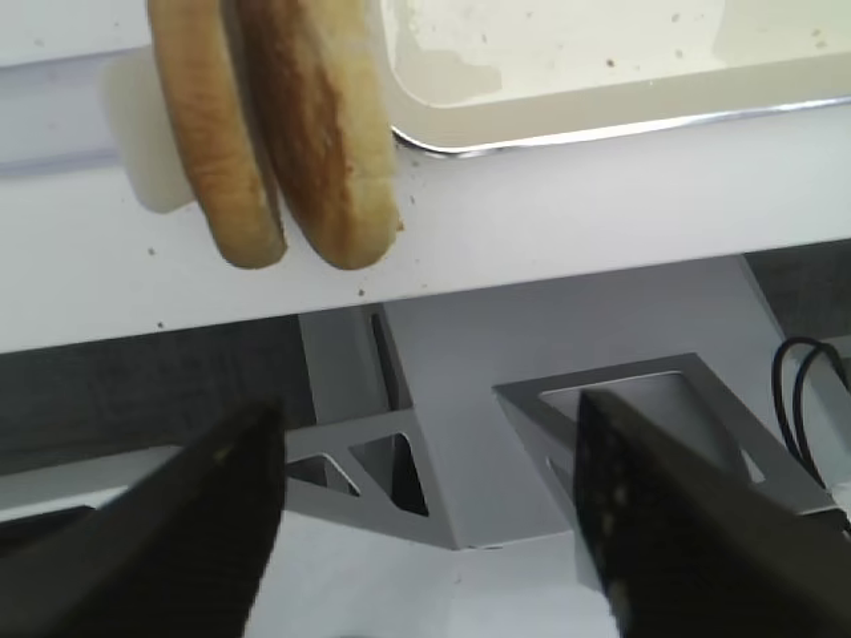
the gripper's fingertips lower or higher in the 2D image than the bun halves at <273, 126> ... Lower.
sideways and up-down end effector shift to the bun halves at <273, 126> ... 2in left and 2in up.
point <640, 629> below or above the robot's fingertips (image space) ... Below.
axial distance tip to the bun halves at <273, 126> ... 3in.
